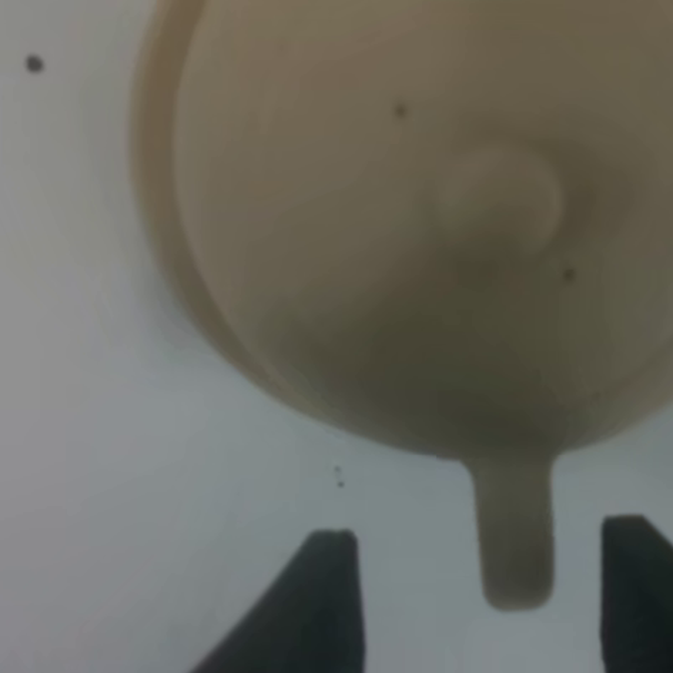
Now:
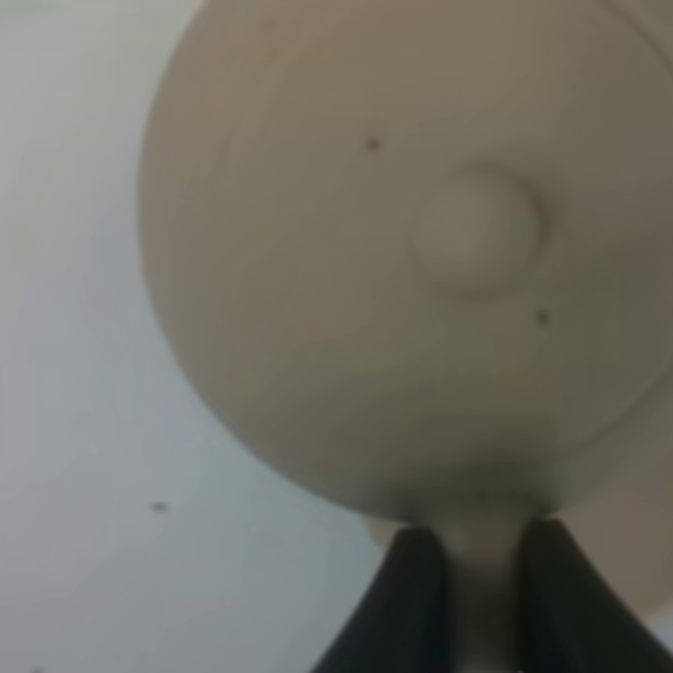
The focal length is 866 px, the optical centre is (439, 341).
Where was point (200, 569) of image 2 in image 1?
[68, 486]
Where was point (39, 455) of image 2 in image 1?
out of view
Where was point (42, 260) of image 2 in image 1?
out of view
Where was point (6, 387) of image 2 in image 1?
out of view
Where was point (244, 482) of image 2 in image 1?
[72, 361]
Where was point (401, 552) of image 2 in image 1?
on the gripper
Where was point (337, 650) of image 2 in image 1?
on the gripper
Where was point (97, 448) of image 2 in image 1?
out of view
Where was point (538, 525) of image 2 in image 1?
on the gripper
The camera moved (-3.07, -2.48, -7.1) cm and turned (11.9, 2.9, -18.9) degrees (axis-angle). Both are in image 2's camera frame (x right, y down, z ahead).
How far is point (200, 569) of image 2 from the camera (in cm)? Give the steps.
Same point in image 1: (68, 486)
Lens distortion: small
Corrected for the turn = (68, 486) rotated by (-11.9, -2.9, 18.9) degrees = (-62, 535)
Shift in x = -62 − 200 = -262 px
Pixels from centre = -62 − 439 = -501 px
Depth = (focal length × move right − pixels from centre × move ahead) ÷ shift = (866 × (-3.07) − (-501) × (-7.1)) ÷ (-262) = (-2658.62 − 3557.1) ÷ (-262) = -6215.72 ÷ (-262) = 23.7 cm
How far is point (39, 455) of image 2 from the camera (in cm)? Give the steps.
Same point in image 1: out of view, so can't triangulate
Estimated depth ≈ 23.6 cm
